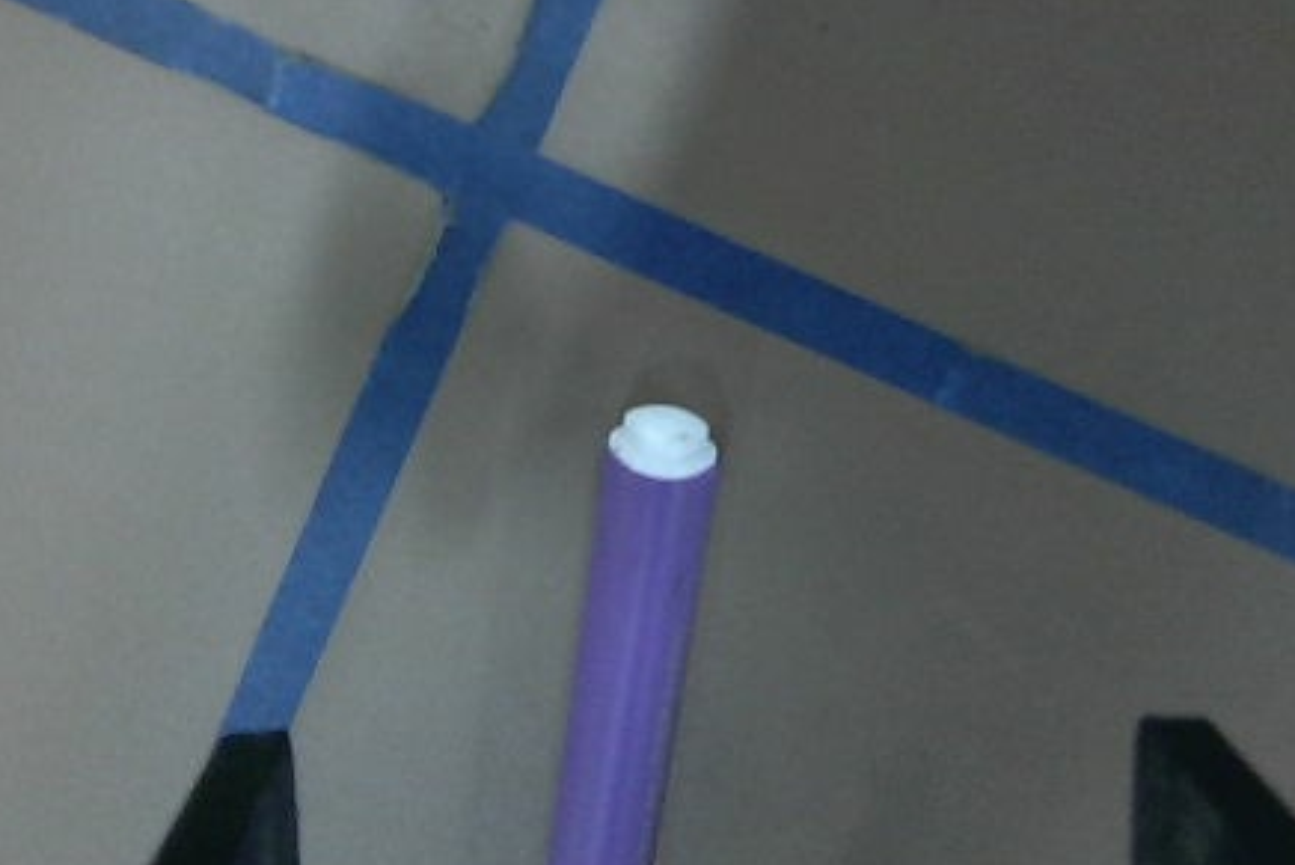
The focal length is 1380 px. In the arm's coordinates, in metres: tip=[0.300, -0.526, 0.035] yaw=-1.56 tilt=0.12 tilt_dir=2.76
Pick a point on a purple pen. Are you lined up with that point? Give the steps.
Purple pen: pixel (660, 465)
Where the gripper would land: (699, 611)
Gap right in the image ~ -0.006 m
Gap up in the image ~ 0.024 m
Image right, in the arm's axes = (cos(yaw), sin(yaw)) = (cos(-1.56), sin(-1.56)) = (0.011, -1.000)
Image up, in the arm's axes = (-sin(yaw), cos(yaw)) = (1.000, 0.011)
Move = gap right * image right + gap up * image up = -0.006 * (0.011, -1.000) + 0.024 * (1.000, 0.011) = (0.024, 0.006) m
Target = tip + move = (0.300, -0.526) + (0.024, 0.006) = (0.324, -0.520) m
Distance to move = sqrt(0.024**2 + 0.006**2) = 0.025 m
Lined up (within 0.02 m)? 0.025 >= 0.02, so no
